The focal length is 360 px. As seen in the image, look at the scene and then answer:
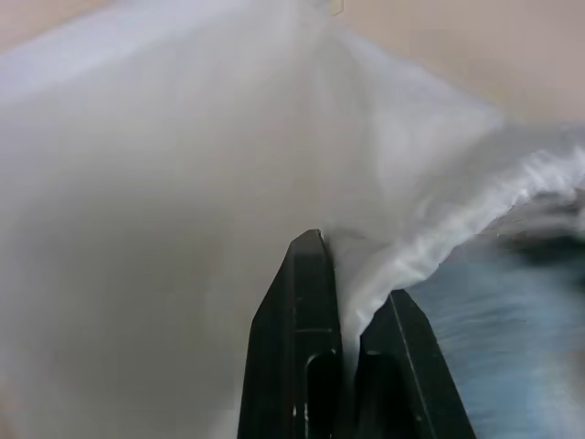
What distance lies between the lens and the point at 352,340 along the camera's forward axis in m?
0.06

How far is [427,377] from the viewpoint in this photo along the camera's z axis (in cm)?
5.6

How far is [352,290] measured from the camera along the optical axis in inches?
2.60

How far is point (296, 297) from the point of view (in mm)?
64

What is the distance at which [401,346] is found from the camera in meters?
0.06

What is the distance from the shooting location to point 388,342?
0.06m

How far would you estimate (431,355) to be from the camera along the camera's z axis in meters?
0.06

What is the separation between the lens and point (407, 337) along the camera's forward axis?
6.1 cm
